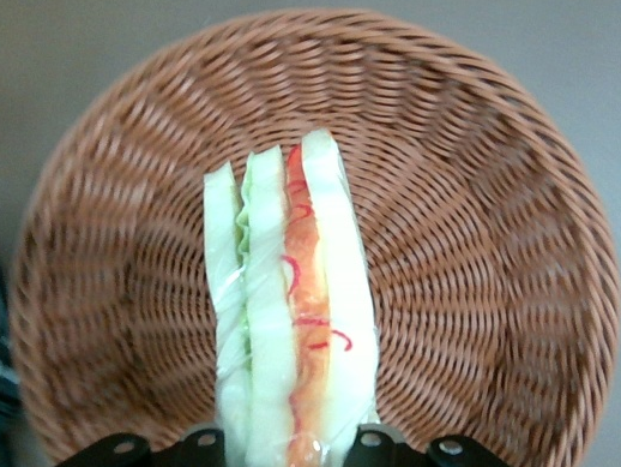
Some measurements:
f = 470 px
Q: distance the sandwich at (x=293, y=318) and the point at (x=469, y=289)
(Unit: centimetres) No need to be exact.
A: 15 centimeters
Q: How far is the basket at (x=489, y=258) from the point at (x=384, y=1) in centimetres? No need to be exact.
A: 16 centimeters
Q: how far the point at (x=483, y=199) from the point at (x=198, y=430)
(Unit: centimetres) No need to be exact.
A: 19 centimeters
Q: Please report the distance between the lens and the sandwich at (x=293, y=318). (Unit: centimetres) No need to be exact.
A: 14 centimeters
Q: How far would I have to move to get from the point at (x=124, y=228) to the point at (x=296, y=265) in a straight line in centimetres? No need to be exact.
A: 15 centimeters
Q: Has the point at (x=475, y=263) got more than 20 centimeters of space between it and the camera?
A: yep
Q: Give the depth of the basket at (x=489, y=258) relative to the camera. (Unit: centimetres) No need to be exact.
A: 25 centimeters
